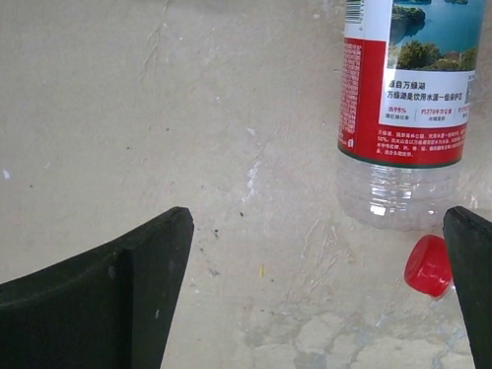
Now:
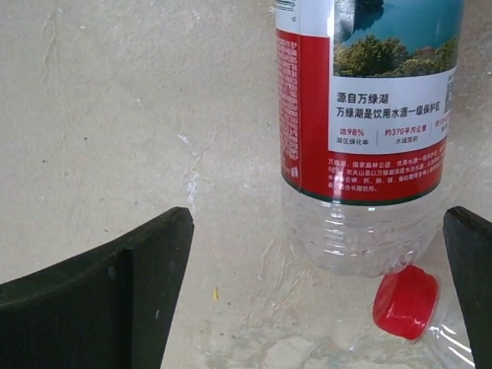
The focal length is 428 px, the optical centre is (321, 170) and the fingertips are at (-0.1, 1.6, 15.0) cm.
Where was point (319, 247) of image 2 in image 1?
[366, 201]
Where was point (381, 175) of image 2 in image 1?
[416, 144]
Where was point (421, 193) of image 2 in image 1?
[446, 163]
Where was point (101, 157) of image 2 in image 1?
[178, 145]
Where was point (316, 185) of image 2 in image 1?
[367, 151]
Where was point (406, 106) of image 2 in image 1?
[437, 92]
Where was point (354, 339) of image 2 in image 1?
[380, 315]
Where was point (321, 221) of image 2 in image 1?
[369, 181]
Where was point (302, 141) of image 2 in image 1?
[359, 118]
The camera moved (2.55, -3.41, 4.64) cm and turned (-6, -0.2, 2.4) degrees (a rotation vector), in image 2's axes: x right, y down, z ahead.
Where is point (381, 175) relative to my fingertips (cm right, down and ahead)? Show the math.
Same point in image 1: (416, 144)
Lens distortion: small
With the camera's turn undone = (416, 144) rotated by (6, 0.2, -2.4) degrees = (417, 94)
Parallax in y = 94 - 175 = -81 px
Pixels from centre = 94 - 170 = -76 px
Depth = (focal length * move down - pixels from centre * move ahead) / parallax = (428 * (-3.41) - (-76) * 4.64) / (-81) = (-1459.48 - (-352.64)) / (-81) = -1106.84 / (-81) = 13.7 cm
Right of the camera = (x - centre x) * depth / focal length = (381 - 321) * 13.7 / 428 = 1.9 cm
Down from the camera = (y - centre y) * depth / focal length = (175 - 170) * 13.7 / 428 = 0.2 cm
Offset = (right, down, depth) - fingertips = (1.9, 0.2, 13.7) - (-0.1, 1.6, 15.0) = (2.0, -1.4, -1.3) cm
Between the fingers? no
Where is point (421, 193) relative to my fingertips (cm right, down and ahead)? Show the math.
Same point in image 1: (446, 163)
Lens distortion: small
With the camera's turn undone = (446, 163) rotated by (6, 0.2, -2.4) degrees = (447, 113)
Parallax in y = 113 - 193 = -80 px
Pixels from centre = 113 - 170 = -57 px
Depth = (focal length * move down - pixels from centre * move ahead) / parallax = (428 * (-3.41) - (-57) * 4.64) / (-80) = (-1459.48 - (-264.48)) / (-80) = -1195 / (-80) = 14.9 cm
Right of the camera = (x - centre x) * depth / focal length = (421 - 321) * 14.9 / 428 = 3.5 cm
Down from the camera = (y - centre y) * depth / focal length = (193 - 170) * 14.9 / 428 = 0.8 cm
Offset = (right, down, depth) - fingertips = (3.5, 0.8, 14.9) - (-0.1, 1.6, 15.0) = (3.6, -0.8, -0.1) cm
Between the fingers? maybe
